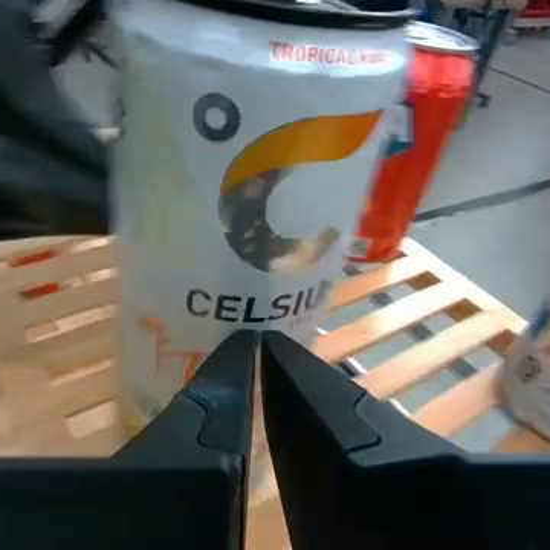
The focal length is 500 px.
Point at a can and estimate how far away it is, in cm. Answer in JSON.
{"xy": [262, 81], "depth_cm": 7.7}
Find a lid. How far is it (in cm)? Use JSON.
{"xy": [428, 37], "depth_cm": 22.7}
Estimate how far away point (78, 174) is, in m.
0.15
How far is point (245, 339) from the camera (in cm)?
9.8
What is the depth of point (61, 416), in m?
0.19
